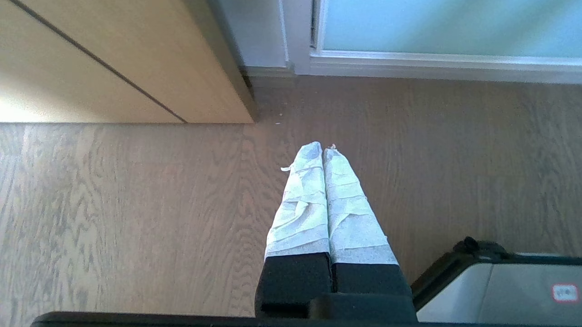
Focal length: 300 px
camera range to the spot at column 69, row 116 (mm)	627
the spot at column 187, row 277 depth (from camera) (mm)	632
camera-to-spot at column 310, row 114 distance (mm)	682
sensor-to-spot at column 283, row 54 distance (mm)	589
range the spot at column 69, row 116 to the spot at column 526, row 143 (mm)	1004
